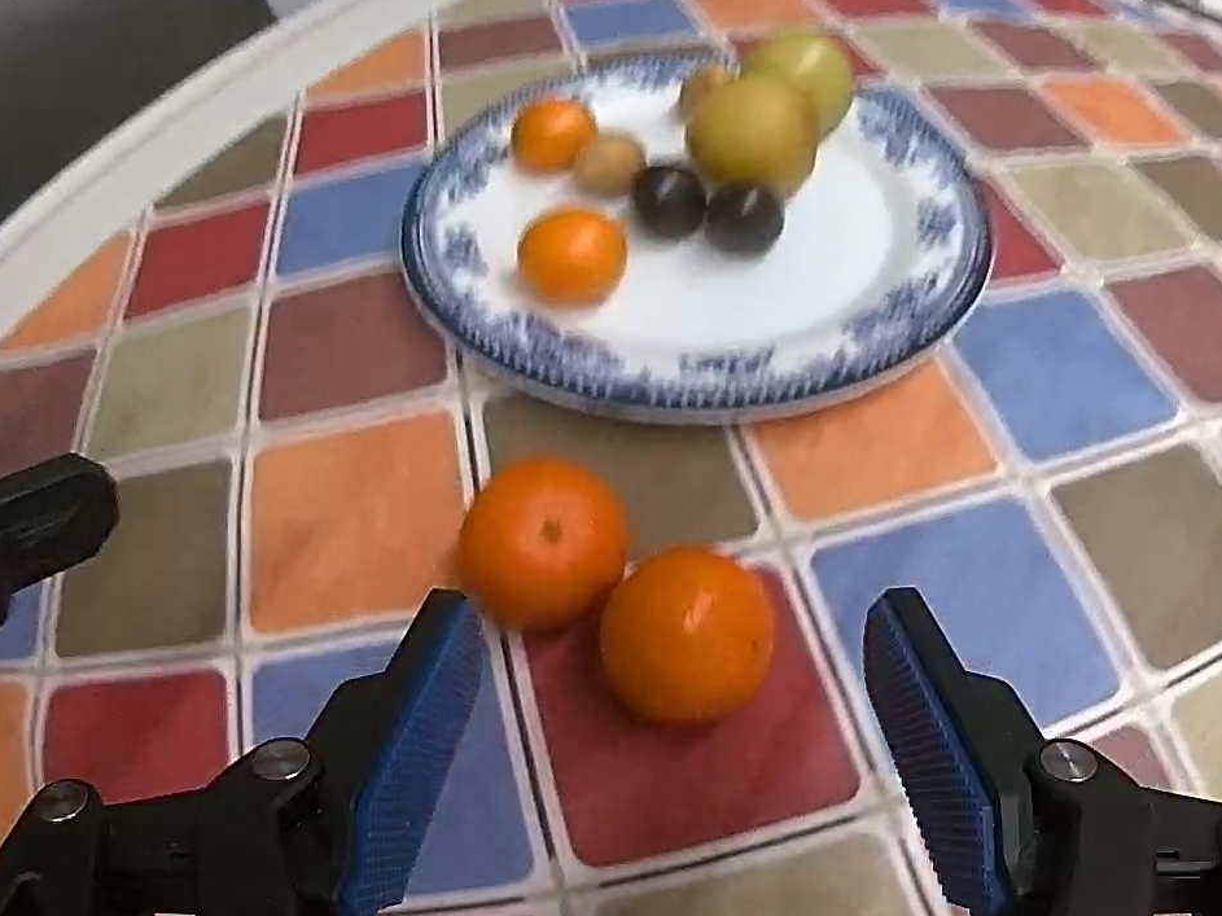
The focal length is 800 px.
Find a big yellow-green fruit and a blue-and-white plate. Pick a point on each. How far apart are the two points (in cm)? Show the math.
Big yellow-green fruit: at (750, 131), depth: about 27.0 cm
Blue-and-white plate: at (880, 261), depth: about 27.3 cm
Gap across the image: about 6.4 cm
Depth gap = 27.3 - 27.0 = 0.3 cm
Straight-line distance = sqrt(gap across the image^2 + depth gap^2) = sqrt(6.4^2 + 0.3^2) = 6.4 cm
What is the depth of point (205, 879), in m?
0.06
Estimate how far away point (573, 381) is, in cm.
22.6
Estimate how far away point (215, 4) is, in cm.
68.1
